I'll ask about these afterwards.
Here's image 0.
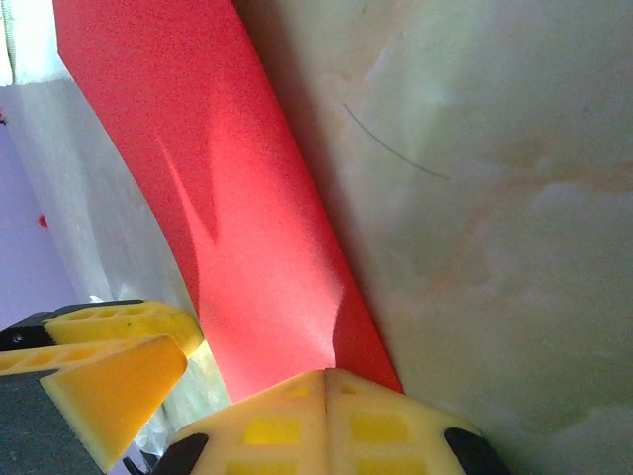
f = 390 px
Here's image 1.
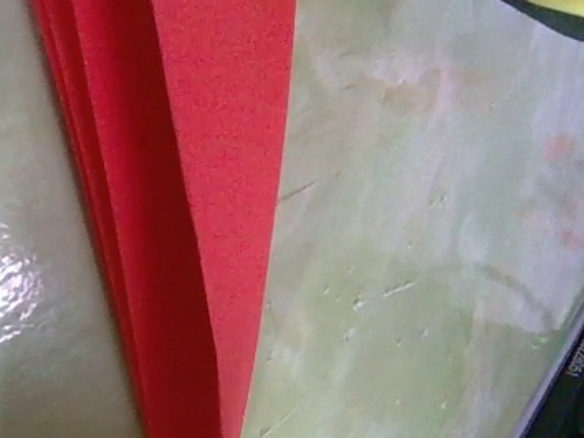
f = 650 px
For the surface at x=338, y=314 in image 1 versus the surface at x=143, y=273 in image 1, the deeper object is the surface at x=338, y=314 in image 1.
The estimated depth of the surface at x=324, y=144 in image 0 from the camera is 7.0 cm.
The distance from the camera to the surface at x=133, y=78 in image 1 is 6.3 cm.
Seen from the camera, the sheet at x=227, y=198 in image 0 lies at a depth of 10.1 cm.
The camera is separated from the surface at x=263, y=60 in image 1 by 7.8 cm.
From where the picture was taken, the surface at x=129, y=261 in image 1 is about 6.7 cm away.
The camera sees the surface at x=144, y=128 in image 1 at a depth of 6.5 cm.
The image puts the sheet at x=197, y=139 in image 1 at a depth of 7.1 cm.
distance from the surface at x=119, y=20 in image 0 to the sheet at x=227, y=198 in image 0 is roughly 6.3 cm
